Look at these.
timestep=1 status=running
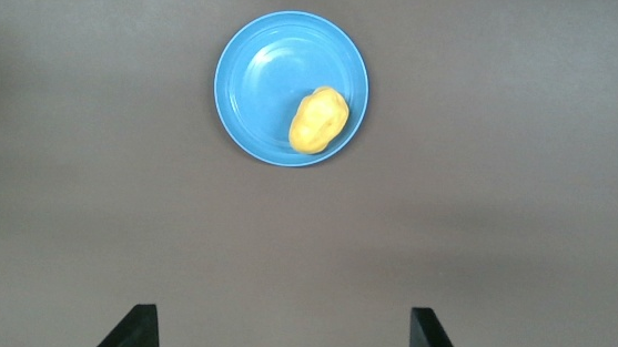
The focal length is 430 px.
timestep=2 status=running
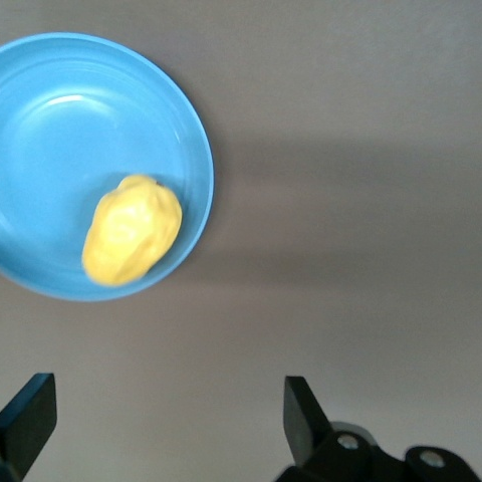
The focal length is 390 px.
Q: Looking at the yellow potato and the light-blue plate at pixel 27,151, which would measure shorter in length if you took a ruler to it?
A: yellow potato
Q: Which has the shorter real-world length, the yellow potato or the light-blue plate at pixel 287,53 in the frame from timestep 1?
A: yellow potato
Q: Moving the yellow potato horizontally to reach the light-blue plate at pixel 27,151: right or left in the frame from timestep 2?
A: left
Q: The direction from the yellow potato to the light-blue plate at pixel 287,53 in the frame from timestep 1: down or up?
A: up
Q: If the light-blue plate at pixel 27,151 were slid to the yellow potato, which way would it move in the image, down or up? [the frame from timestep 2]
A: down
